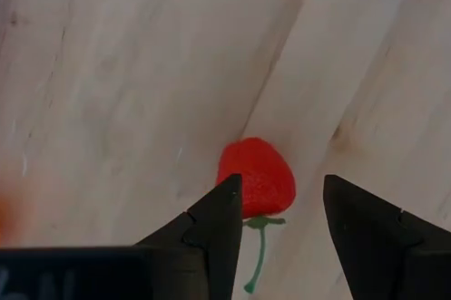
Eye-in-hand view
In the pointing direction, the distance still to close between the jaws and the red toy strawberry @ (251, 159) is 0.04 m.
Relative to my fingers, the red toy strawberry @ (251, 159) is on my left.
